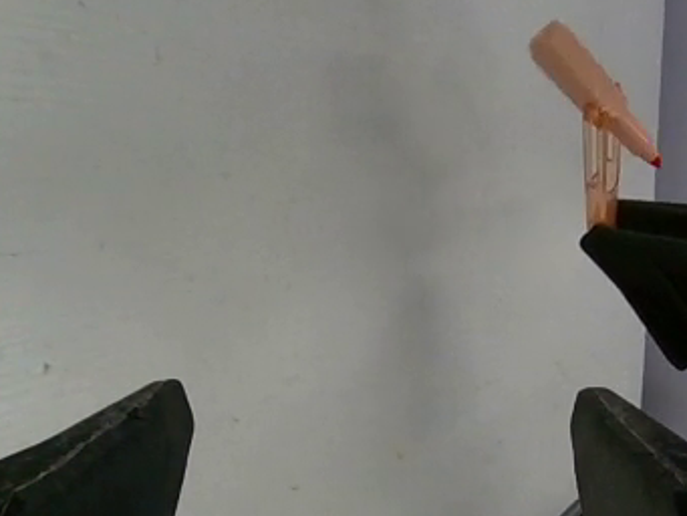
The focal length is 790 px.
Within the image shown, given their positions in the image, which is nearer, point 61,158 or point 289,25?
point 61,158

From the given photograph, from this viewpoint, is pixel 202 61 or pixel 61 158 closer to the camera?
pixel 61 158

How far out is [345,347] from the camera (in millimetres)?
399

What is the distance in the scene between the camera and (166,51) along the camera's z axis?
29.9 cm

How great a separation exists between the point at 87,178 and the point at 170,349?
73 millimetres

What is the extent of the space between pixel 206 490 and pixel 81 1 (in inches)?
7.62

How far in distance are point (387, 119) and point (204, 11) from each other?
0.127 meters

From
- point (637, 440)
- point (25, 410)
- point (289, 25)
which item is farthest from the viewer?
point (289, 25)

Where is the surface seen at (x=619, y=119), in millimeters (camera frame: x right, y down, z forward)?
(116, -58, 328)

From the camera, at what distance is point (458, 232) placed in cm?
47.6

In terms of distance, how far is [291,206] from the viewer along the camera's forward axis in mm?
358

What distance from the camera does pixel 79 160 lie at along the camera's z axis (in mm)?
275

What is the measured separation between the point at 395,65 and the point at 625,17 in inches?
13.61

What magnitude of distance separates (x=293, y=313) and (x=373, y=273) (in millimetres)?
63

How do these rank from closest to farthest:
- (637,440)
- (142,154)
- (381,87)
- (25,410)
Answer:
(637,440) → (25,410) → (142,154) → (381,87)

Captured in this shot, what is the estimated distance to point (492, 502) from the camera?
550 mm

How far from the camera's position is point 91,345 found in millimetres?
283

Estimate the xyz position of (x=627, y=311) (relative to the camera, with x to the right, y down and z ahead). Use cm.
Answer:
(27.6, 5.2, 74.8)

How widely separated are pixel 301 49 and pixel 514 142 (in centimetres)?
21.5

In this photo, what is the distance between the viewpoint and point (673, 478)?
0.302 ft

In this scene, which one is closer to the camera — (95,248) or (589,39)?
(95,248)

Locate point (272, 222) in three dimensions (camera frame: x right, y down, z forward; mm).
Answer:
(-30, -15, 351)

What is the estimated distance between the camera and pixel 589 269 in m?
0.653
